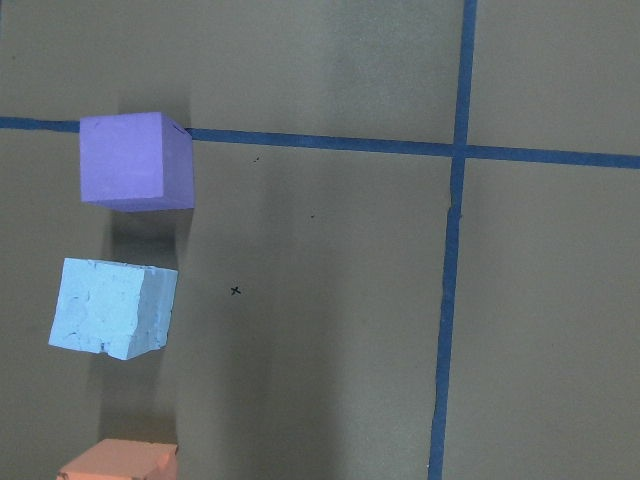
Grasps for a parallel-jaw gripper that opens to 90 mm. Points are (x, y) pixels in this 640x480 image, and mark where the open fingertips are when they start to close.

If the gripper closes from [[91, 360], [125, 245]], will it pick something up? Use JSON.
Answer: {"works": true}

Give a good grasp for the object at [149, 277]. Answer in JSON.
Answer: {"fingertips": [[98, 248], [144, 359]]}

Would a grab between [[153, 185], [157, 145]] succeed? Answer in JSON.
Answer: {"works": false, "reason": "too_narrow"}

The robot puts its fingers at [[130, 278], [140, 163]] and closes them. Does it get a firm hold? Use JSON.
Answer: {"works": false, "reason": "finger_hits_object"}

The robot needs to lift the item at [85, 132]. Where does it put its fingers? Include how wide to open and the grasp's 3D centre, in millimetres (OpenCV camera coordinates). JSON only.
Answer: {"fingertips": [[135, 224], [148, 110]], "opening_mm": 86, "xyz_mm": [-135, -54, 348]}

